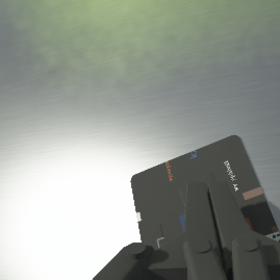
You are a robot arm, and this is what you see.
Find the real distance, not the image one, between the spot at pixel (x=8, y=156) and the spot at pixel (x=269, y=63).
The Euclidean distance from the spot at pixel (x=8, y=156) to the spot at pixel (x=269, y=63) measures 15.2 cm.
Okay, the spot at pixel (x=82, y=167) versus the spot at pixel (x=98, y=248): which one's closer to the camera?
Out of the spot at pixel (x=82, y=167) and the spot at pixel (x=98, y=248), closest to the camera is the spot at pixel (x=98, y=248).
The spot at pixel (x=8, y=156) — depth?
From where the picture was taken, the spot at pixel (x=8, y=156) is about 19.4 cm away.
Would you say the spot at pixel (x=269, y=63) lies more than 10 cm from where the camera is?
Yes.
